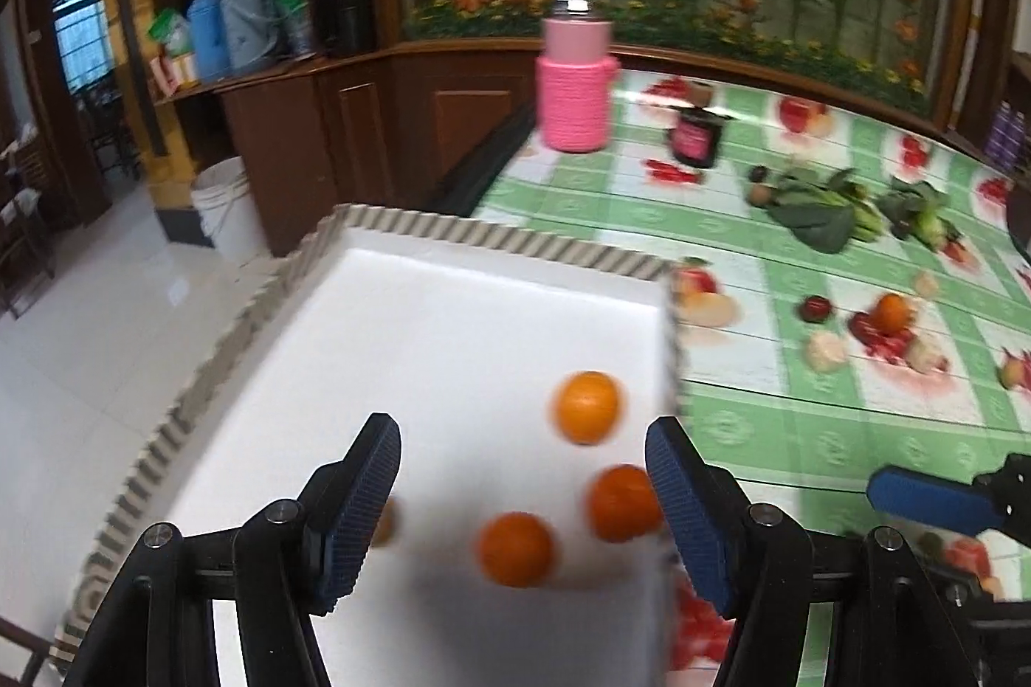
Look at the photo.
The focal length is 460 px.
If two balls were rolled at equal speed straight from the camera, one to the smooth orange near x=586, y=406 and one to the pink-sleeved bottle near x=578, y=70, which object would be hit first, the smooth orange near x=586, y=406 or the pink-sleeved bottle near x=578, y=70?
the smooth orange

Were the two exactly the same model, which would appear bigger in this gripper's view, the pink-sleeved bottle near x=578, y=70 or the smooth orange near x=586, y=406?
the smooth orange

